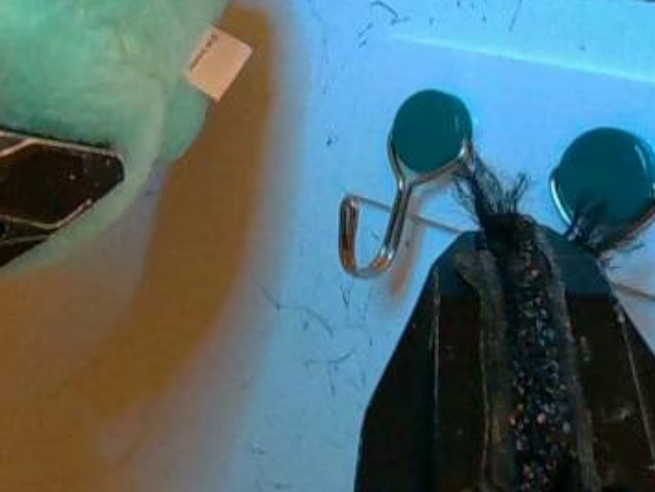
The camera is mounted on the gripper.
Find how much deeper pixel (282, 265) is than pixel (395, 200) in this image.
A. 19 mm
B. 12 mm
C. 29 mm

C

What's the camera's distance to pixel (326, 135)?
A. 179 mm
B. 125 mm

A

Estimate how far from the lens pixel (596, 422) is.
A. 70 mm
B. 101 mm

A

